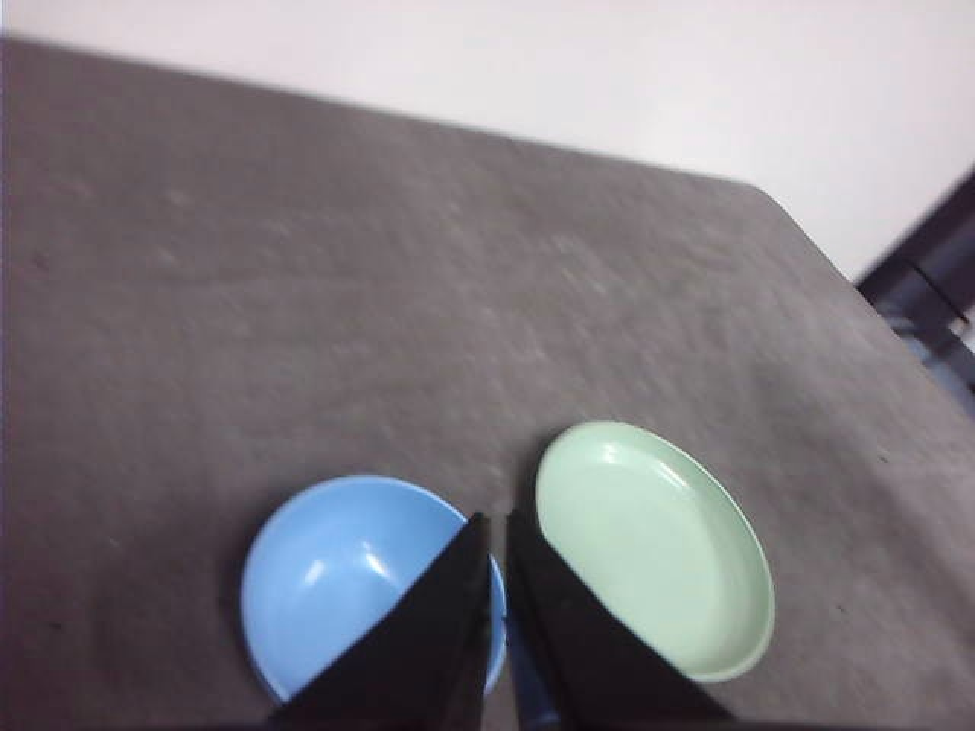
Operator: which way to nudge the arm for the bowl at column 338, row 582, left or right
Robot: Left
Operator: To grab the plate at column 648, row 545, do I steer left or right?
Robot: Right
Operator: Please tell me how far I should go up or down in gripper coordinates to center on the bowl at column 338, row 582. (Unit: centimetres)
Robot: 17.9 cm down
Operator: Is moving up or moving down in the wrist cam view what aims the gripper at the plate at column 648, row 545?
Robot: Down
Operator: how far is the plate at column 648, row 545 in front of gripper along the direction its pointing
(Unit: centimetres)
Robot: 33.0 cm
